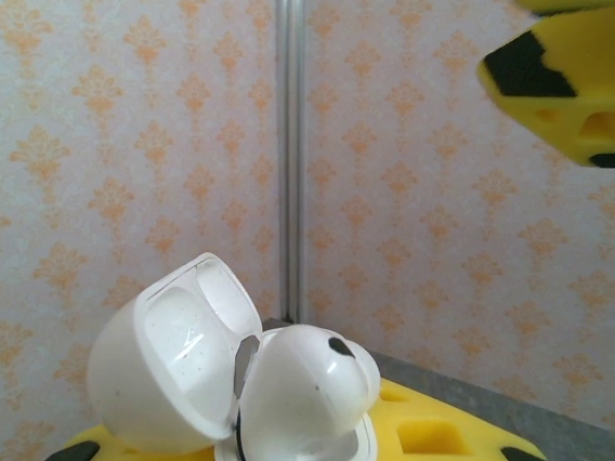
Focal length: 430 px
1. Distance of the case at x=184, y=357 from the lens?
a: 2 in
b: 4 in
a: 2 in
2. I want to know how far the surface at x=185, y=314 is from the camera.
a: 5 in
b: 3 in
b: 3 in
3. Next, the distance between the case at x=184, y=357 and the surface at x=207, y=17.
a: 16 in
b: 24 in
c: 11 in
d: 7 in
b: 24 in
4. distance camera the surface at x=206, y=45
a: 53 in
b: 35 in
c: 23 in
c: 23 in
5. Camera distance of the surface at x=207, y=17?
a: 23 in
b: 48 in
a: 23 in
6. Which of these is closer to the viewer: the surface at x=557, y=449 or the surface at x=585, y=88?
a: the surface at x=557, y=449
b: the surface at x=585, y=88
b: the surface at x=585, y=88
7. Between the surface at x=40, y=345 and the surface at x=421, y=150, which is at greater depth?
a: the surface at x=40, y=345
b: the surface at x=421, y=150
b: the surface at x=421, y=150
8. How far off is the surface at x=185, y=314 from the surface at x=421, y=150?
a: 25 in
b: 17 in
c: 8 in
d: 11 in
a: 25 in
